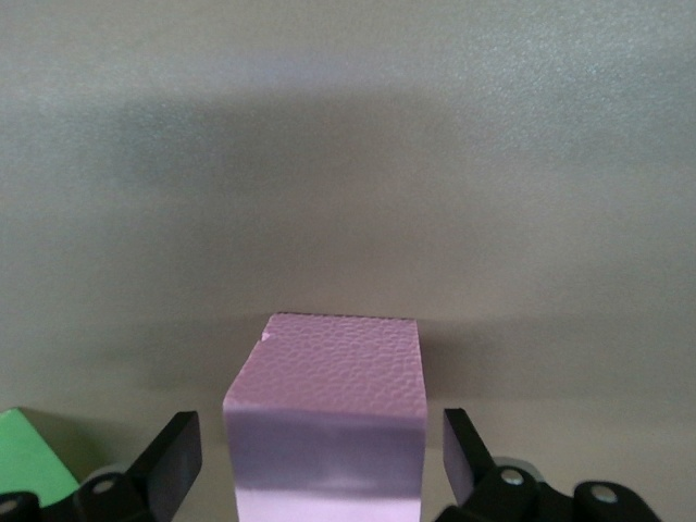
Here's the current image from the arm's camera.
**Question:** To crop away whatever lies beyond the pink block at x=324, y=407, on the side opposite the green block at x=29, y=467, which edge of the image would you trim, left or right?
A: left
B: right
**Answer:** B: right

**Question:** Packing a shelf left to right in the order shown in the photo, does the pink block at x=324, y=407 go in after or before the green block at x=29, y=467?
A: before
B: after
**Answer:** B: after

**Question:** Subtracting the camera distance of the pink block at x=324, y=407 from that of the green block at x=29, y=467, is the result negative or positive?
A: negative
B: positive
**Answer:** B: positive

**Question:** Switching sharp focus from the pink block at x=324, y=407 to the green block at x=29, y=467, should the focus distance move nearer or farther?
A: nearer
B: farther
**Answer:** B: farther

